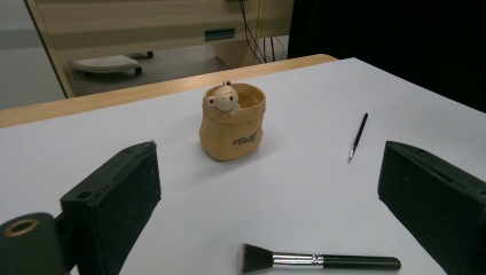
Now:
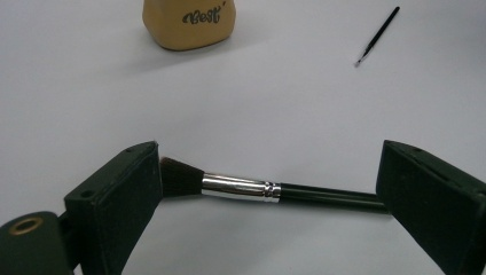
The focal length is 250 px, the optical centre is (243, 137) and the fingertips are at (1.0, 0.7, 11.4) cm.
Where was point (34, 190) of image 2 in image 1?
out of view
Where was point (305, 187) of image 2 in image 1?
[340, 256]
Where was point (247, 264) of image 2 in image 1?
out of view
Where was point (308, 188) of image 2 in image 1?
[343, 257]
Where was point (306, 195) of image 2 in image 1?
[342, 262]
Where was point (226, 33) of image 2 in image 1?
[257, 146]
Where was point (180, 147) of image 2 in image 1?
[239, 228]
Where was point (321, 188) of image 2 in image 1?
[352, 256]
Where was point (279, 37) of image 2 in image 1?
[291, 144]
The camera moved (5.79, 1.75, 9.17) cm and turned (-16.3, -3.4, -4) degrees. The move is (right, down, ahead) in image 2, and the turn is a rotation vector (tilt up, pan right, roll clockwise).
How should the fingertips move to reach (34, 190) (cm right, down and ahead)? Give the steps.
In image 1: out of view, so can't triangulate
Depth ≈ 14.5 cm
Right of the camera ≈ -12.3 cm
Down from the camera ≈ 3.1 cm
From the fingertips = (right, down, depth) − fingertips = (-12.3, 3.1, 14.5) − (1.0, 0.7, 11.4) = (-13.3, 2.4, 3.1) cm
Between the fingers? no
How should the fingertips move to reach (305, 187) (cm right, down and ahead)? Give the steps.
In image 1: (340, 256)
Lens distortion: small
Without the rotation = (340, 256) rotated by (16.3, 3.4, 4) degrees = (342, 185)
Shift in x = 342 − 305 = 37 px
Pixels from centre = 342 − 243 = 99 px
Depth = (focal length × move right − pixels from centre × move ahead) / shift = (250 × 5.79 − 99 × 9.17) / 37 = (1447.5 − 907.83) / 37 = 539.67 / 37 = 14.6 cm
Right of the camera = (x − centre x) × depth / focal length = (305 − 243) × 14.6 / 250 = 3.6 cm
Down from the camera = (y − centre y) × depth / focal length = (187 − 137) × 14.6 / 250 = 2.9 cm
From the fingertips = (right, down, depth) − fingertips = (3.6, 2.9, 14.6) − (1.0, 0.7, 11.4) = (2.6, 2.2, 3.2) cm
Between the fingers? no
